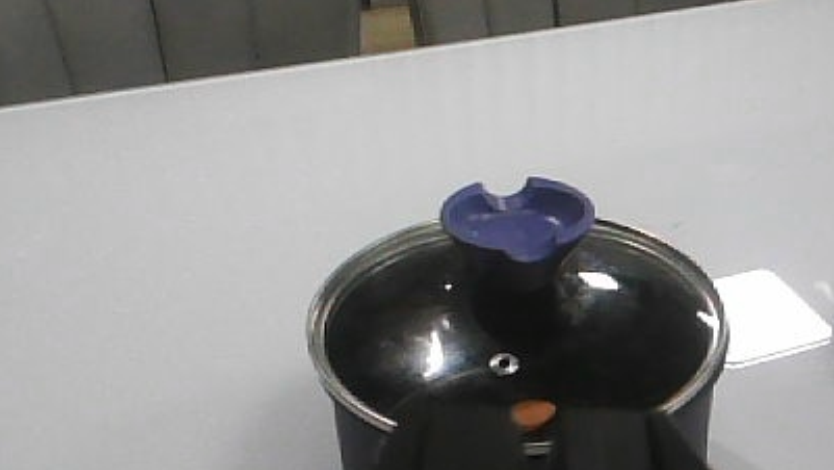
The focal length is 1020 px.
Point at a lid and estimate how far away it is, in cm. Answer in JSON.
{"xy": [446, 310], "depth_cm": 42.2}
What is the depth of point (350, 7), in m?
1.274
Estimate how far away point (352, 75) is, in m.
0.907
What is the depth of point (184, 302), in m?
0.595
